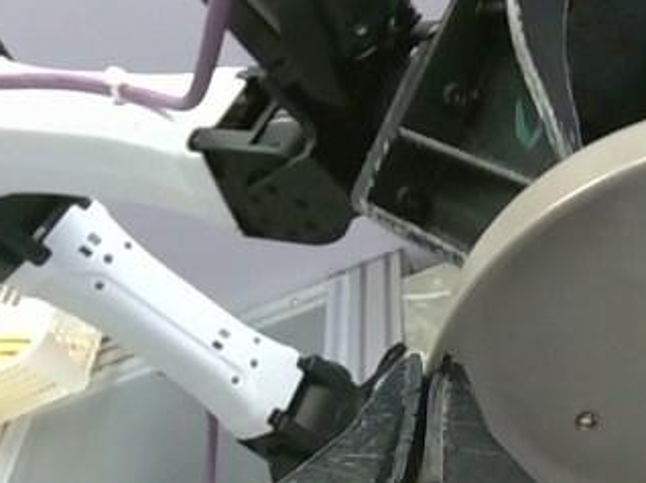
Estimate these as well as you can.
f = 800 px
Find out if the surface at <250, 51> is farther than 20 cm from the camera Yes.
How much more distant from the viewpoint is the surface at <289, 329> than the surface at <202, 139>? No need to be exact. About 53 cm.
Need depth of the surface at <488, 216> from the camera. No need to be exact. About 19 cm.
